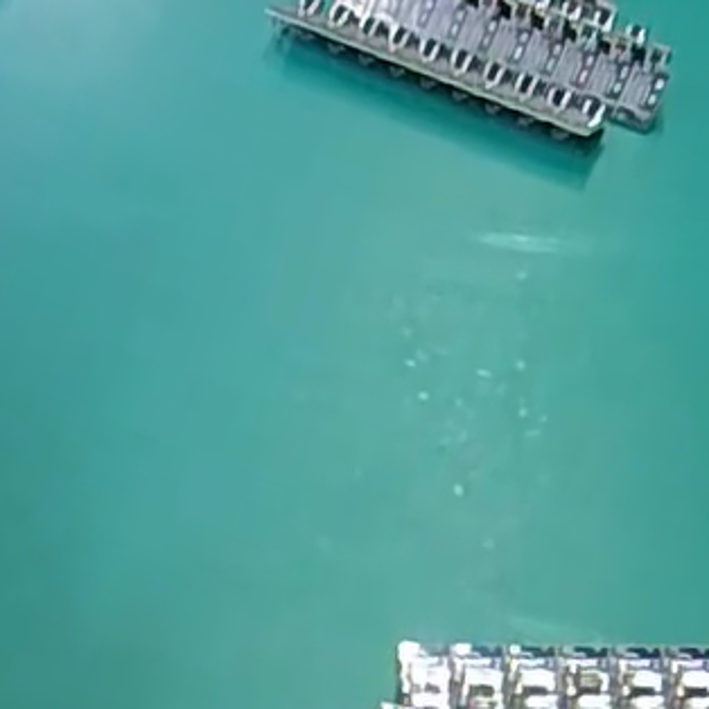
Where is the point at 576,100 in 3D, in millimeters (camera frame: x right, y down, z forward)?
(66, -75, 384)

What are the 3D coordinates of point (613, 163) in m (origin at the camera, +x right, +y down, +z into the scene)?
(0.075, -0.055, 0.378)

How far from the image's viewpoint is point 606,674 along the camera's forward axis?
0.865 ft

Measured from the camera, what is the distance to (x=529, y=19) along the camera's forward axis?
0.400 metres

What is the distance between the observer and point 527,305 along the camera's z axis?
335 millimetres

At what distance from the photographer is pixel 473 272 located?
1.135ft

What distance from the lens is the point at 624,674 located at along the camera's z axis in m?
0.264

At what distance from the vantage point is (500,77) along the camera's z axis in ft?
1.276

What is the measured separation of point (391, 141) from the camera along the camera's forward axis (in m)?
0.382

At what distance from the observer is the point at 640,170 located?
37.5cm

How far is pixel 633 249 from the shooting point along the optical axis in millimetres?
352
